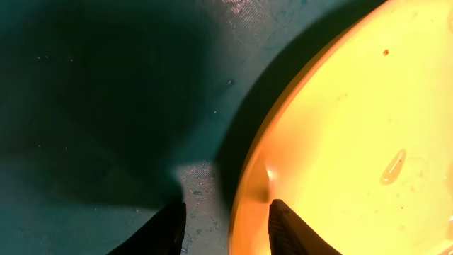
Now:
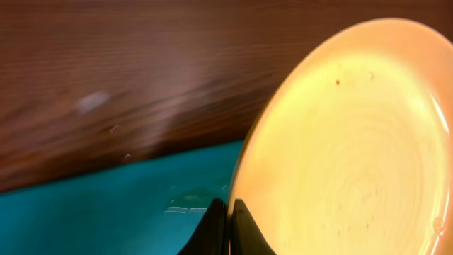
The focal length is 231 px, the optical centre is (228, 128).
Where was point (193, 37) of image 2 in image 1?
out of view
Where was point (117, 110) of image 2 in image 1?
out of view
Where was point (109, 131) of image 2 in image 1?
out of view
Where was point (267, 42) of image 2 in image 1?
out of view
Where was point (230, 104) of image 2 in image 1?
out of view
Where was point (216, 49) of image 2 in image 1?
out of view
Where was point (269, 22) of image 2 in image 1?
out of view
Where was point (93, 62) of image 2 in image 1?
out of view
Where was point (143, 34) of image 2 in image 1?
out of view
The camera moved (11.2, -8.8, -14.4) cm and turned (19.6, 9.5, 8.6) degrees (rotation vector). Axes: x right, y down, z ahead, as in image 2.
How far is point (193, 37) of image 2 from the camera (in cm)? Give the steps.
Match in image 1: out of view, so can't triangulate
Estimated depth ≈ 25.9 cm
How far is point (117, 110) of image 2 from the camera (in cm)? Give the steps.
Match in image 1: out of view, so can't triangulate
Estimated depth ≈ 23.2 cm
